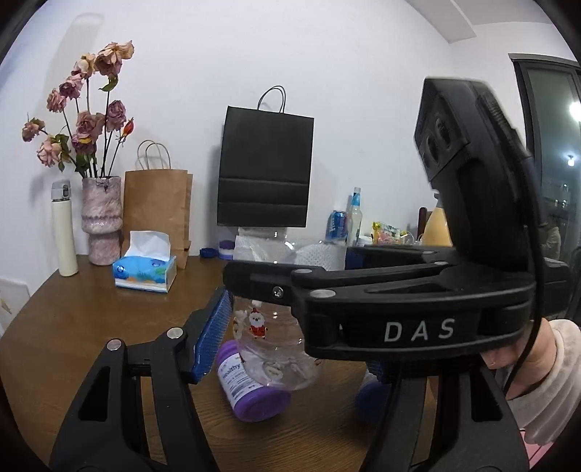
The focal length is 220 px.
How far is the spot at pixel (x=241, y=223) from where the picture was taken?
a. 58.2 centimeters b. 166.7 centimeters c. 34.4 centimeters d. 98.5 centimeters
a
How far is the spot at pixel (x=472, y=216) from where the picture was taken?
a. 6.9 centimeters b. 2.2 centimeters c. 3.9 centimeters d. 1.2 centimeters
a
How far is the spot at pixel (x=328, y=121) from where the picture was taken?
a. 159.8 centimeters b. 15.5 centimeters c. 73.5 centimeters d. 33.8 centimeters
c
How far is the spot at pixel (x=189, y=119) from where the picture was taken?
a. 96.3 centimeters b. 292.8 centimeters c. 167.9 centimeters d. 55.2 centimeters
d
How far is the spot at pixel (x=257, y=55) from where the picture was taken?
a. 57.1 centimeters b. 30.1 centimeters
a
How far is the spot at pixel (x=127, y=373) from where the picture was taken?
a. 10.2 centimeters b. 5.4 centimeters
b
